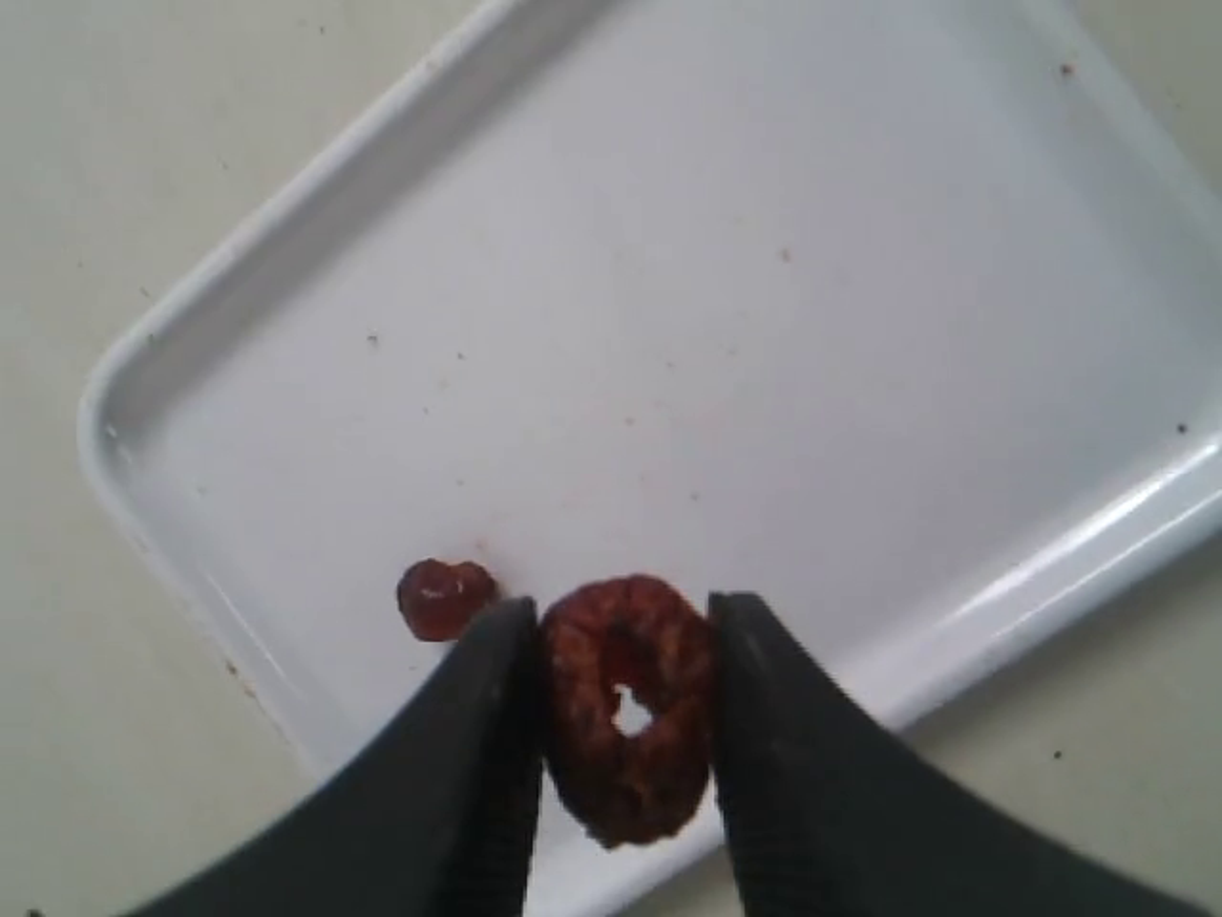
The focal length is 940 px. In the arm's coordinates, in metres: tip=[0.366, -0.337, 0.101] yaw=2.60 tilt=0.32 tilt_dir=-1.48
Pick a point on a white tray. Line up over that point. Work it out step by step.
White tray: pixel (812, 304)
Spot straight below the gripper: (621, 666)
Gap right in the picture: about 0.024 m
Gap up in the picture: about 0.049 m
Picture right, in the arm's axes = (cos(yaw), sin(yaw)) = (cos(2.60), sin(2.60)) = (-0.857, 0.516)
Picture up, in the arm's axes = (-sin(yaw), cos(yaw)) = (-0.516, -0.857)
Move = gap right * picture right + gap up * picture up = 0.024 * (-0.857, 0.516) + 0.049 * (-0.516, -0.857) = (-0.046, -0.030) m
Target = tip + move = (0.366, -0.337) + (-0.046, -0.030) = (0.320, -0.367) m
Distance to move = sqrt((-0.046)^2 + (-0.030)^2) = 0.055 m
Already lined up (within 0.02 m)? 0.055 >= 0.02, so no
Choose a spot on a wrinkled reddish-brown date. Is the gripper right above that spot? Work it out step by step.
Wrinkled reddish-brown date: pixel (625, 631)
Spot straight below the gripper: (621, 666)
Gap right in the picture: about 0.002 m
Gap up in the picture: about 0.008 m
Picture right, in the arm's axes = (cos(yaw), sin(yaw)) = (cos(2.60), sin(2.60)) = (-0.857, 0.516)
Picture up, in the arm's axes = (-sin(yaw), cos(yaw)) = (-0.516, -0.857)
Move = gap right * picture right + gap up * picture up = 0.002 * (-0.857, 0.516) + 0.008 * (-0.516, -0.857) = (-0.006, -0.006) m
Target = tip + move = (0.366, -0.337) + (-0.006, -0.006) = (0.360, -0.343) m
Distance to move = sqrt((-0.006)^2 + (-0.006)^2) = 0.008 m
Lined up (within 0.02 m)? 0.008 < 0.02, so yes
